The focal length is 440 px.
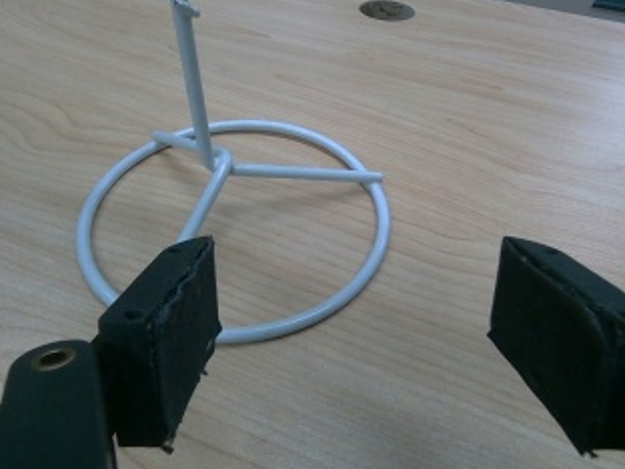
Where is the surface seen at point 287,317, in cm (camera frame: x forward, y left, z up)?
(16.0, 0.9, -3.1)

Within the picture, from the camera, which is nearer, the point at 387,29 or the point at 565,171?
the point at 565,171

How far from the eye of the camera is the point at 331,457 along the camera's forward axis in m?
0.13

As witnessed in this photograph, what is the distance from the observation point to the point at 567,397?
7.5 cm

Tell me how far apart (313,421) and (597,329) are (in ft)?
0.30

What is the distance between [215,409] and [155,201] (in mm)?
105

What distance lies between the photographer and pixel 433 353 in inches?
5.99

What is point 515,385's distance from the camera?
0.474ft

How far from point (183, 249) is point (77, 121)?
7.80 inches

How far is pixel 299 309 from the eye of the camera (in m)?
0.16

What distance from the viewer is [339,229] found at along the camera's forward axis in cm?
19.3

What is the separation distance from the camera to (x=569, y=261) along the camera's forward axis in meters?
0.08

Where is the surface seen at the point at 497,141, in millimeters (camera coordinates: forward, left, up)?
(245, -105, 53)

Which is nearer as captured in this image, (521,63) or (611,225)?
(611,225)

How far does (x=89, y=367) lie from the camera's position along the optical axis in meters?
0.06

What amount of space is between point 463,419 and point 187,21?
0.500 feet

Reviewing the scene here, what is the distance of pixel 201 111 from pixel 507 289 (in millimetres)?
120

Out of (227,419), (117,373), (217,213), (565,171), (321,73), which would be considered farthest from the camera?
(321,73)

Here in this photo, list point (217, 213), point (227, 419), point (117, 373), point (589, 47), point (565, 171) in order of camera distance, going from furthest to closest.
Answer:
point (589, 47) → point (565, 171) → point (217, 213) → point (227, 419) → point (117, 373)

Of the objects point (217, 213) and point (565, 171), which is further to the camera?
point (565, 171)

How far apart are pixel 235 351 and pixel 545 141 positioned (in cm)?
20.9

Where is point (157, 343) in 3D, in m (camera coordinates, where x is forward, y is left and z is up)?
(0.066, 0.024, -0.017)

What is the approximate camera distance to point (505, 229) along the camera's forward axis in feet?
0.64
